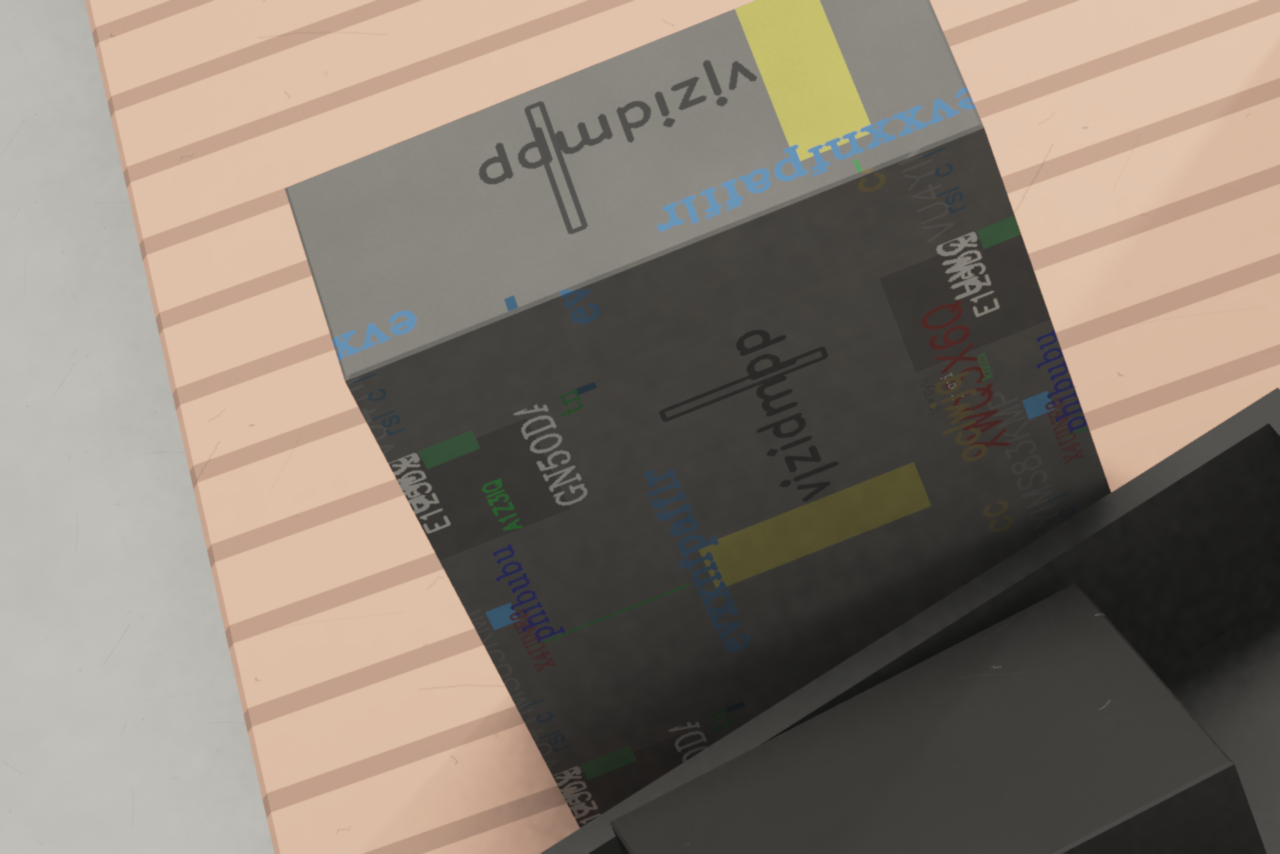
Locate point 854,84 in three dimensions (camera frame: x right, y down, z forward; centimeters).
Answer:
(5.2, -8.3, 133.0)

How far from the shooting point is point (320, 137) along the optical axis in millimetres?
1668

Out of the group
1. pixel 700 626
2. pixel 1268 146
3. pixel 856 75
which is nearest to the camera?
pixel 856 75

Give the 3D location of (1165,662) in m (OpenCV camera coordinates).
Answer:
(0.140, 0.063, 1.470)

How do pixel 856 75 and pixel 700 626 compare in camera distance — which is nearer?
pixel 856 75

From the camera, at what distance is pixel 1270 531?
4.769ft

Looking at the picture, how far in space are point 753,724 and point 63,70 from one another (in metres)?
1.555

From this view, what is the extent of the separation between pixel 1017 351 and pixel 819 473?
0.197 ft

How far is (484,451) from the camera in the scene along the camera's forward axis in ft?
4.439

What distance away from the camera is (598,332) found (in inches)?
52.40

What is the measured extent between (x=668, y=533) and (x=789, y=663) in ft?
0.238

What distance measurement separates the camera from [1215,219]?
156.0 centimetres

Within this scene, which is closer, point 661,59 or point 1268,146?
point 661,59

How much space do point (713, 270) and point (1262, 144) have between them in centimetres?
29.6

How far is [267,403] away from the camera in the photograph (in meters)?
1.613

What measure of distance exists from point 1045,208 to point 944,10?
8.5 cm

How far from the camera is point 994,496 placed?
1.421 metres

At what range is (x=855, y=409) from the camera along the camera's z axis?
137.9 cm

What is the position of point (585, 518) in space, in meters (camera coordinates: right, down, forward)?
(-0.014, 0.023, 1.383)

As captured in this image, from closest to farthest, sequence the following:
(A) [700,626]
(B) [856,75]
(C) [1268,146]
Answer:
(B) [856,75] → (A) [700,626] → (C) [1268,146]

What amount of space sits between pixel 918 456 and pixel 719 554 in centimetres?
5.7

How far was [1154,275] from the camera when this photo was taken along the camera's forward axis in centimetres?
155.4
